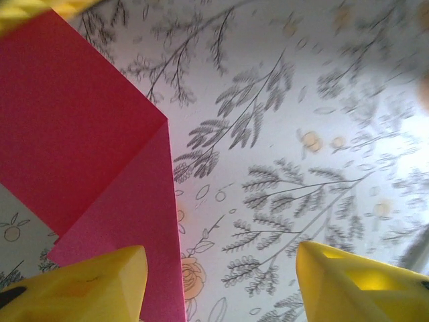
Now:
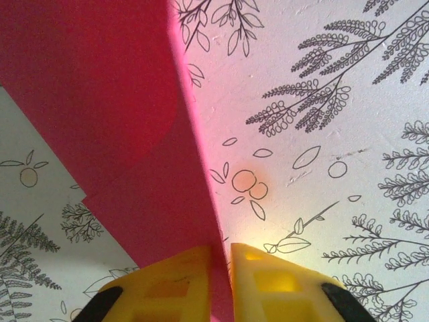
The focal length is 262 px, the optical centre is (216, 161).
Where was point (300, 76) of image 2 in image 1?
[192, 149]
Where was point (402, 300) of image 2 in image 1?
[270, 267]
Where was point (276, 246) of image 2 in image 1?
[194, 249]
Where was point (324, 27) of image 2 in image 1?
[200, 124]
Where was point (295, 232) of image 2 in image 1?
[204, 238]
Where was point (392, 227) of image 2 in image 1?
[255, 224]
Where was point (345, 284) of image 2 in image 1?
[238, 265]
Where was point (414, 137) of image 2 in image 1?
[254, 174]
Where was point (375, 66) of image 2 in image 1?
[228, 141]
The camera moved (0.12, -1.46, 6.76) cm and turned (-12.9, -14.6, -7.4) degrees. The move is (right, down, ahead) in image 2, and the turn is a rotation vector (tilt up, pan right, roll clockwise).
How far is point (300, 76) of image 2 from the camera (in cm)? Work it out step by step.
Same point in image 1: (192, 149)
Lens distortion: small
With the camera's turn undone = (192, 149) rotated by (12.9, 14.6, 7.4) degrees = (266, 89)
Disparity in x = 266 - 300 = -34 px
Pixels from centre = 266 - 216 = 50 px
Depth = (focal length * move right - pixels from centre * move ahead) / disparity = (262 * 0.12 - 50 * 6.76) / (-34) = (31.44 - 338) / (-34) = -306.56 / (-34) = 9.0 cm
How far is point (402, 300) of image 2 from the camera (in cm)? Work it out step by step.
Same point in image 1: (270, 267)
Lens distortion: small
With the camera's turn undone = (270, 267) rotated by (12.9, 14.6, 7.4) degrees = (328, 219)
Disparity in y = 219 - 300 = -81 px
Pixels from centre = 219 - 161 = 58 px
Depth = (focal length * move down - pixels from centre * move ahead) / disparity = (262 * (-1.46) - 58 * 6.76) / (-81) = (-382.52 - 392.08) / (-81) = -774.6 / (-81) = 9.6 cm
